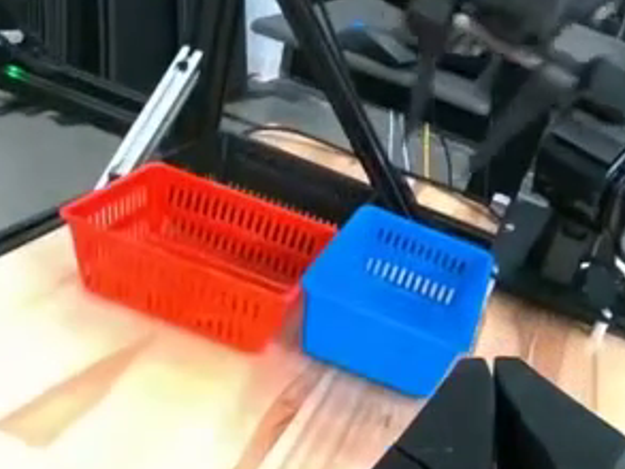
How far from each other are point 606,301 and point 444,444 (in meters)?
0.56

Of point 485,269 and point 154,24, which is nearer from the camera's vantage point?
point 485,269

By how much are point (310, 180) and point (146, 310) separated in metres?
0.26

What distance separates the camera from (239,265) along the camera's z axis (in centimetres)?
53.6

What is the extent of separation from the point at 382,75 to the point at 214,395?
26.29 inches

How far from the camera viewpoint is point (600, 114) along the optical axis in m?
0.54

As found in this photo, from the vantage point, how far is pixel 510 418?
0.08 m

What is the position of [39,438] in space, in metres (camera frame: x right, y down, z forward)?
(-0.133, 0.102, 0.364)

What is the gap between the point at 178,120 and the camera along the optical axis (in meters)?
0.67

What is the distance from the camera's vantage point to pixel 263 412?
1.348ft

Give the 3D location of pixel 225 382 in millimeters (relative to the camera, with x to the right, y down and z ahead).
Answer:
(-51, 90, 427)

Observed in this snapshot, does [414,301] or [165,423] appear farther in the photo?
[414,301]

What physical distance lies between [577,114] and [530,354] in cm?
20.2

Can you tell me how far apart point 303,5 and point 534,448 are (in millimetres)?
578

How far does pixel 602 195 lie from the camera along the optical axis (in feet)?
1.80

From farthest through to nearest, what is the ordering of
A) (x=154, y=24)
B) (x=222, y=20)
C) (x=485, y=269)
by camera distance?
(x=154, y=24) → (x=222, y=20) → (x=485, y=269)

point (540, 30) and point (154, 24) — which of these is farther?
point (154, 24)

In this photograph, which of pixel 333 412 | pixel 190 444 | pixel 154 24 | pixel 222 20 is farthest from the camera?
pixel 154 24

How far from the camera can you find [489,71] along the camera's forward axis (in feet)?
3.50

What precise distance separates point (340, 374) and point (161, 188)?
0.20m

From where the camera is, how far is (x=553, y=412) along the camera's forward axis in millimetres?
79

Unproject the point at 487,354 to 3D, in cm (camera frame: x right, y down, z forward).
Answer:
(13.4, 9.2, 51.2)

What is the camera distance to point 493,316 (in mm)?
564
